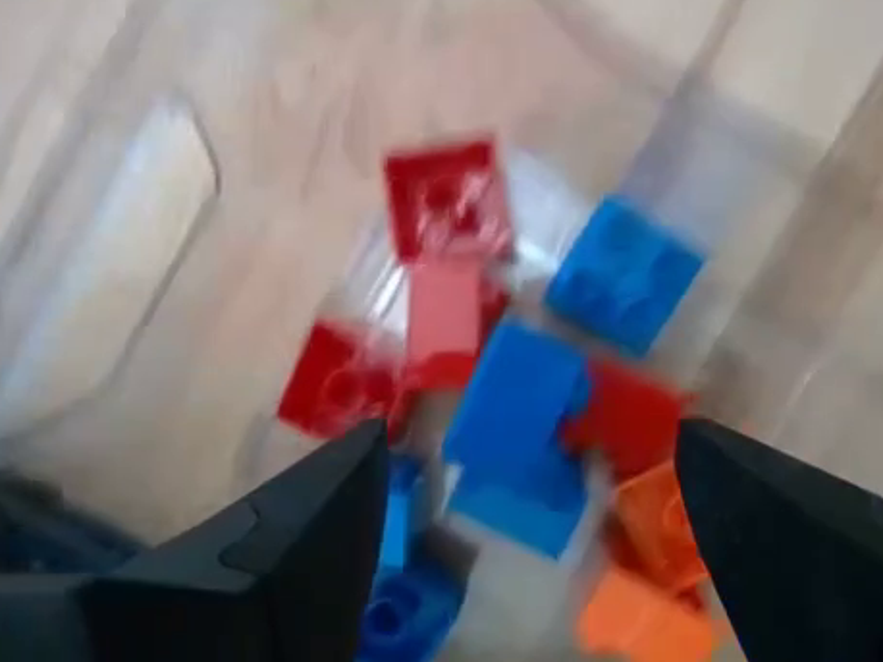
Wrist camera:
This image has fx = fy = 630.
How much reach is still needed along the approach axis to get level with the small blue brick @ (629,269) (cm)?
6.6cm
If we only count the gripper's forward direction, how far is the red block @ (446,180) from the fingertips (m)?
0.073m
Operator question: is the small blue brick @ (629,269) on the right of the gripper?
yep
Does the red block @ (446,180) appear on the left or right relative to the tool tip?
left
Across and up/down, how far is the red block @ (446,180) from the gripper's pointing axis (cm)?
left: 1.7cm; up: 3.9cm
